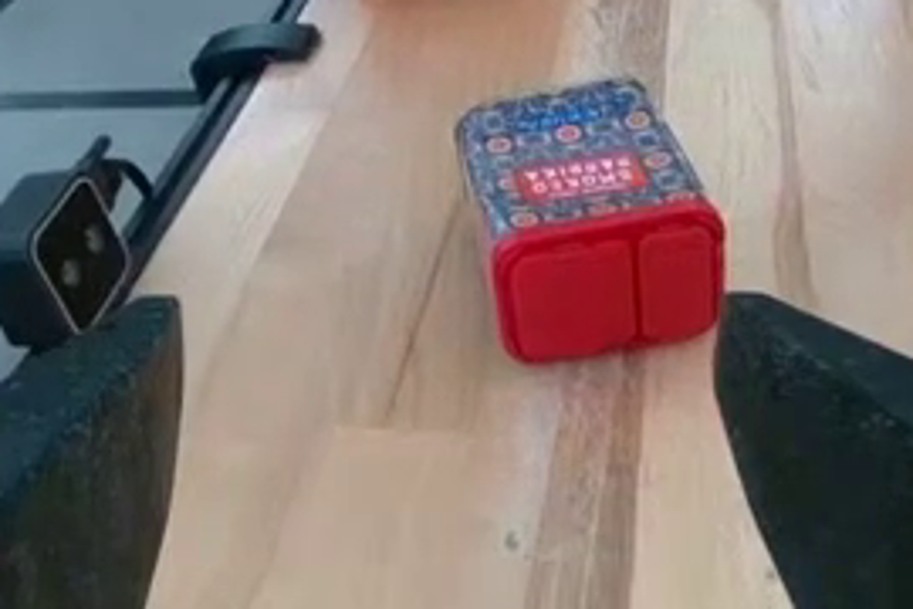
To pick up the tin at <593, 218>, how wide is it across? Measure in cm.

Roughly 6.4 centimetres.

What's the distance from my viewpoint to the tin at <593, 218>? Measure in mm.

Somewhere near 309 millimetres.

